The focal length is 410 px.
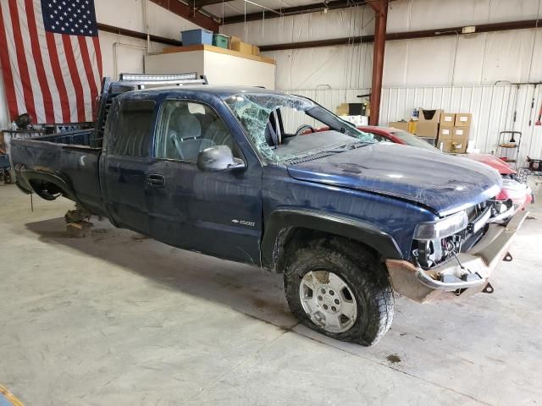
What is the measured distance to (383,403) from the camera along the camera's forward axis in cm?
221

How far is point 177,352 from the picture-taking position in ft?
8.74

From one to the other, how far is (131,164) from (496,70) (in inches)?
402

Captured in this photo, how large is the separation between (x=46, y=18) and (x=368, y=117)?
880 cm

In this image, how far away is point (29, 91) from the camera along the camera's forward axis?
32.8 ft

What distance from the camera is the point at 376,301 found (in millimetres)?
2516

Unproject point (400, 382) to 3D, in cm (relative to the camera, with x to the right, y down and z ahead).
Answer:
(76, 105, 238)

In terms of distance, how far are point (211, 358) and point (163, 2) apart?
1301 cm

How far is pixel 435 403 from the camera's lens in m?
2.21

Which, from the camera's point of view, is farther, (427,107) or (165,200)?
(427,107)

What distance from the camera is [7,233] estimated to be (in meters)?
5.21

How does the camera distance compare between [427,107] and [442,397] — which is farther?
[427,107]

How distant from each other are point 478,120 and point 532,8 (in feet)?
9.09

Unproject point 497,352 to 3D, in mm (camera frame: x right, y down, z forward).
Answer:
(1500, 990, 2693)

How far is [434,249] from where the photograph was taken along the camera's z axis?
92.1 inches

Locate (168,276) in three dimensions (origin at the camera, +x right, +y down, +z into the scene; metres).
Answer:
(-0.98, 0.71, 3.91)

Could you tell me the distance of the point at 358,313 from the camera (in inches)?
103

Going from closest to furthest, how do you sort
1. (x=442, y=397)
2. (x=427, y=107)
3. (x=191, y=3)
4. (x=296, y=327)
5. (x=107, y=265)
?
(x=442, y=397) → (x=296, y=327) → (x=107, y=265) → (x=427, y=107) → (x=191, y=3)

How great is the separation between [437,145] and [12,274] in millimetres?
9541

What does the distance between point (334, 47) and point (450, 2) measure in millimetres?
3433

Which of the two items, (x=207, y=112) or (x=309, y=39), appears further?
(x=309, y=39)

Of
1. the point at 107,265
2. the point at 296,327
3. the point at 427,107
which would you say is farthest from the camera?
the point at 427,107

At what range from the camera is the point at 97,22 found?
11273 mm
